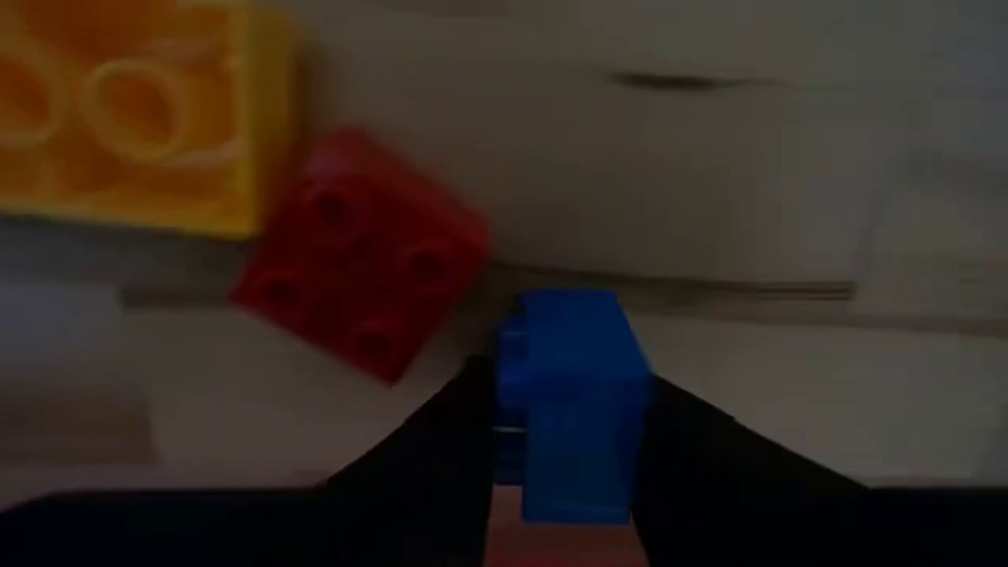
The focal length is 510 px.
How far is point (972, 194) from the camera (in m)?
0.104
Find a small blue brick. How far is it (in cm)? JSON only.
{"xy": [575, 340], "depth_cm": 8.6}
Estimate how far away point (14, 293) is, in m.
0.101
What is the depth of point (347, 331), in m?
0.084
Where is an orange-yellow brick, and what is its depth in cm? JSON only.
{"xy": [128, 117], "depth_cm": 7.1}
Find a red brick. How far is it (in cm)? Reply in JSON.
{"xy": [361, 251], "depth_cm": 8.0}
